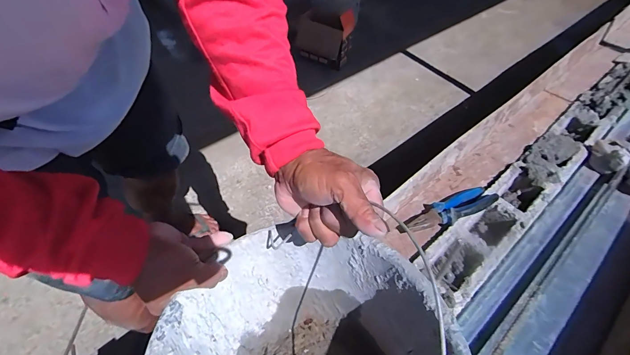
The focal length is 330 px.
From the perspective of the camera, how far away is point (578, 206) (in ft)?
2.101

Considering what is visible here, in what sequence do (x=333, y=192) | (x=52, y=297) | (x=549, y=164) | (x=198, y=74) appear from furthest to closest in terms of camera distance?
(x=198, y=74) > (x=52, y=297) > (x=549, y=164) > (x=333, y=192)

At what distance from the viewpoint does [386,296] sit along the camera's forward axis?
36.6 cm

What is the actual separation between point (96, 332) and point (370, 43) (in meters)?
2.129

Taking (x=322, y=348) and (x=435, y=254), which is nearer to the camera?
(x=322, y=348)

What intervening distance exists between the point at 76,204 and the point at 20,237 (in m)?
0.045

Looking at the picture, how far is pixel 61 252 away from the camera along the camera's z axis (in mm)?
257

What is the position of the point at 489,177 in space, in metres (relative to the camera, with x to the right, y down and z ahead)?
(0.364, 0.000, 0.686)

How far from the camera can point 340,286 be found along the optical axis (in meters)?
0.423

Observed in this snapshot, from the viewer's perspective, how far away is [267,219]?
1.098 meters

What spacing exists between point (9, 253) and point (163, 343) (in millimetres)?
143

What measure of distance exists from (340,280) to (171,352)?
20.2 centimetres

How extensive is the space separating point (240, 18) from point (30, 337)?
1.004 m

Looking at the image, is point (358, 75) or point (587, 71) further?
point (358, 75)

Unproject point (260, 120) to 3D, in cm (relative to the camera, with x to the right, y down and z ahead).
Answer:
(-4.8, -5.0, 29.2)

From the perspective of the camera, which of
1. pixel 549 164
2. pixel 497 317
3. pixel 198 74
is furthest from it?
pixel 198 74

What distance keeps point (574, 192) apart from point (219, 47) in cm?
73.5

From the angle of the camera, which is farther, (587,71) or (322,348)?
(587,71)

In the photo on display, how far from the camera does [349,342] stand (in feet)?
1.440

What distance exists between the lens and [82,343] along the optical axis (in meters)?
0.815

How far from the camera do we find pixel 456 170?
699 mm

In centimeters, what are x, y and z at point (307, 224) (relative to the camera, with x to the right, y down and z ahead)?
(-0.7, 4.5, 31.3)

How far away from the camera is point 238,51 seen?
0.940 feet
